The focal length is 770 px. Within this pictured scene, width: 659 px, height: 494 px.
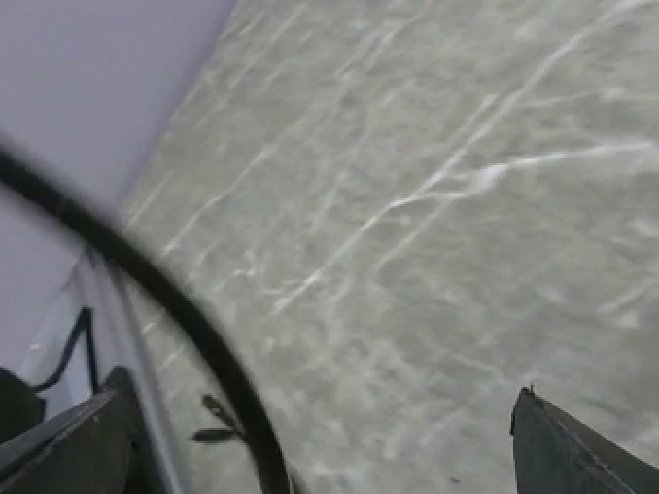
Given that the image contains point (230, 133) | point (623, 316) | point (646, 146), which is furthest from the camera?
point (230, 133)

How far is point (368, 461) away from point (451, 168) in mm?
153

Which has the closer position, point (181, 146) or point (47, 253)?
point (181, 146)

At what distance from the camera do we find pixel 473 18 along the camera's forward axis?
42.6 cm

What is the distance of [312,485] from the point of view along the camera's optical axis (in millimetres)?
388

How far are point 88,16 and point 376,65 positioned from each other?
11.70 inches

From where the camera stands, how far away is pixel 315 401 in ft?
1.346

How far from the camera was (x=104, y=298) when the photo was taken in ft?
2.247

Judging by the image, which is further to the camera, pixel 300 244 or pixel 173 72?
pixel 173 72

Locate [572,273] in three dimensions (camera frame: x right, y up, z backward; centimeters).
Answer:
(10.0, -1.1, -31.4)

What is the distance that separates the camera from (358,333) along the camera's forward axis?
1.325 feet

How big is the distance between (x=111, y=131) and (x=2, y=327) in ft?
0.764

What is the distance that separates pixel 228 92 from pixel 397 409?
1.180 feet

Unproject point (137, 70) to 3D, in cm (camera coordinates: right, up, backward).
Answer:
(-17.0, 15.4, -69.2)

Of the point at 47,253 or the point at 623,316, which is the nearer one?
the point at 623,316

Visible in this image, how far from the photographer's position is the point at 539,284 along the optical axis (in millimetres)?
324

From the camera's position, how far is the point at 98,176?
724 millimetres

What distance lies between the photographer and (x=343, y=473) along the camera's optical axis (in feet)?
1.224

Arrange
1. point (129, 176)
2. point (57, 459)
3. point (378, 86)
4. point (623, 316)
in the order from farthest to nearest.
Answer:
point (129, 176) → point (378, 86) → point (623, 316) → point (57, 459)

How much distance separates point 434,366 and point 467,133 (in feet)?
0.401

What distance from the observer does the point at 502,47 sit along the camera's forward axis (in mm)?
399

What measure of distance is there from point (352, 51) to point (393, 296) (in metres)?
0.193

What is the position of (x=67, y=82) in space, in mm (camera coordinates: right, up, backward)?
(-225, 140, -674)
